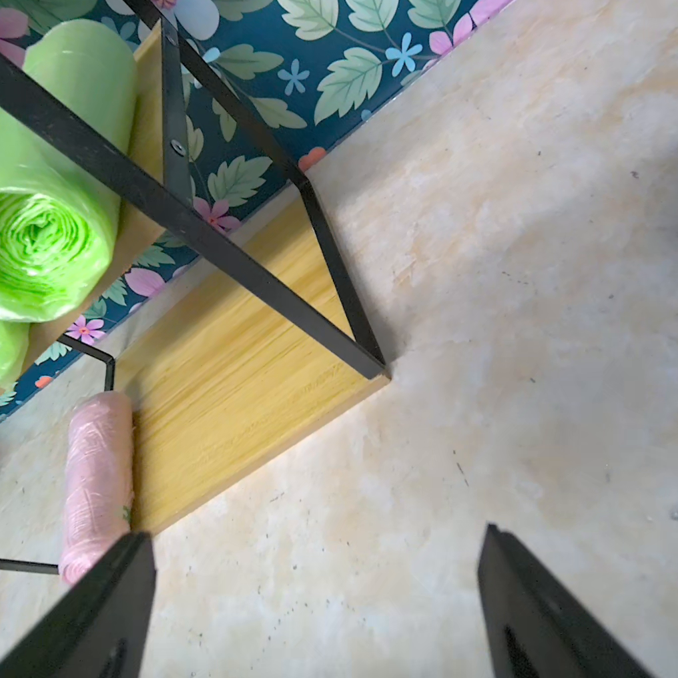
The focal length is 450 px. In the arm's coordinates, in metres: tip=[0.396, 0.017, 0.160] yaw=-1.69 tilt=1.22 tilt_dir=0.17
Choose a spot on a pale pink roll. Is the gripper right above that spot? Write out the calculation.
Pale pink roll: at (97, 504)
Going straight down, the gripper lands at: (528, 617)
Offset right in the picture ≈ -0.267 m
Offset up in the picture ≈ 0.071 m
Picture right, in the arm's axes = (cos(yaw), sin(yaw)) = (cos(-1.69), sin(-1.69)) = (-0.119, -0.993)
Picture up, in the arm's axes = (-sin(yaw), cos(yaw)) = (0.993, -0.119)
Move = offset right × picture right + offset up × picture up = -0.267 × (-0.119, -0.993) + 0.071 × (0.993, -0.119) = (0.102, 0.257) m
New position = tip + move = (0.396, 0.017) + (0.102, 0.257) = (0.498, 0.274) m
Distance to move = √(0.102² + 0.257²) = 0.277 m
Lined up (within 0.02 m)? 0.277 ≥ 0.02, so no
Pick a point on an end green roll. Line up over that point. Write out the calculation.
End green roll: at (35, 235)
Going straight down, the gripper lands at: (528, 617)
Offset right in the picture ≈ -0.076 m
Offset up in the picture ≈ 0.093 m
Picture right, in the arm's axes = (cos(yaw), sin(yaw)) = (cos(-1.69), sin(-1.69)) = (-0.119, -0.993)
Picture up, in the arm's axes = (-sin(yaw), cos(yaw)) = (0.993, -0.119)
Move = offset right × picture right + offset up × picture up = -0.076 × (-0.119, -0.993) + 0.093 × (0.993, -0.119) = (0.101, 0.064) m
New position = tip + move = (0.396, 0.017) + (0.101, 0.064) = (0.497, 0.081) m
Distance to move = √(0.101² + 0.064²) = 0.120 m
Lined up before moving (within 0.02 m)? 0.120 ≥ 0.02, so no
